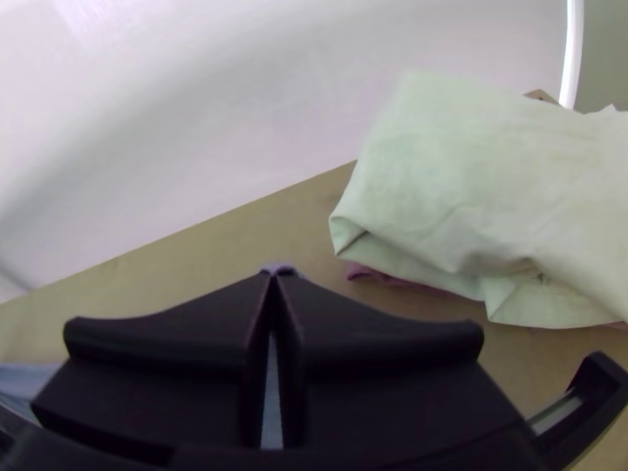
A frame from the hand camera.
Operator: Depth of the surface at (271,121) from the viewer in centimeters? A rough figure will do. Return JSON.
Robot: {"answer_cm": 34}
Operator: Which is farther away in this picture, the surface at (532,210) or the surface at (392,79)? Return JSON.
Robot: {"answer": "surface at (392,79)"}
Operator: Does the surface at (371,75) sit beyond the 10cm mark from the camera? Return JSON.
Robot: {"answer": true}
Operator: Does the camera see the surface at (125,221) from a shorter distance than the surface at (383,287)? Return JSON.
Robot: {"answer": false}
